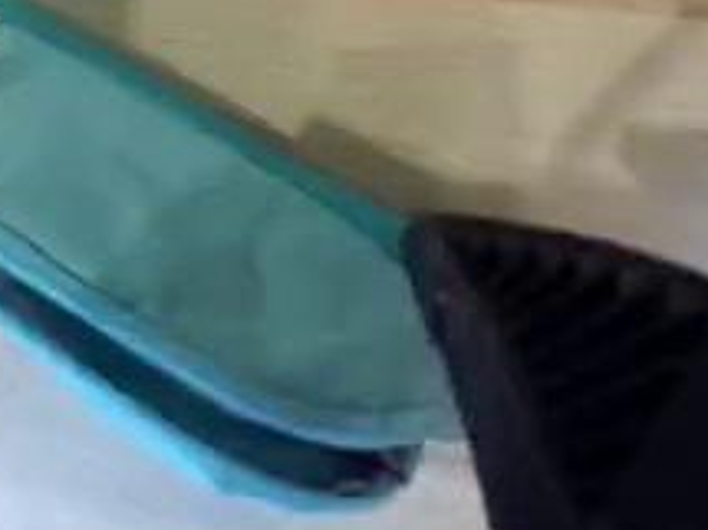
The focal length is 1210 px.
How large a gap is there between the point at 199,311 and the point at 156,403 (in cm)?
2.4

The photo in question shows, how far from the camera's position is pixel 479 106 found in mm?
352

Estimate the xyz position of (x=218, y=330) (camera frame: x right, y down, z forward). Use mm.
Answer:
(-33, 16, 292)

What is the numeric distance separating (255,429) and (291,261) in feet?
0.148

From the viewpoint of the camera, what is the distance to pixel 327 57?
0.361m

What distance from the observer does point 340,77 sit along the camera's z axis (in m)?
0.360

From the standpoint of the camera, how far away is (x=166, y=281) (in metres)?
0.296

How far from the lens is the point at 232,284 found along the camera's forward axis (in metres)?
0.304

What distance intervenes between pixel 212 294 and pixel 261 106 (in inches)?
3.49

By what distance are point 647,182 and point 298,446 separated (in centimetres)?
12.0

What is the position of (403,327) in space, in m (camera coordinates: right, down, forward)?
(0.011, 0.015, 0.310)

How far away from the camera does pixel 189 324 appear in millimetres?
290

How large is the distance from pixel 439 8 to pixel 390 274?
3.26 inches

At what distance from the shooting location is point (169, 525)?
0.395 meters

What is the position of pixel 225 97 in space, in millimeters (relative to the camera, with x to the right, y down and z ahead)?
(-40, -52, 371)

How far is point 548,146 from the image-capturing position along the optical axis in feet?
1.145

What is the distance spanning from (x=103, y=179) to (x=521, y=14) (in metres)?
0.126

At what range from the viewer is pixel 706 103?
338 millimetres
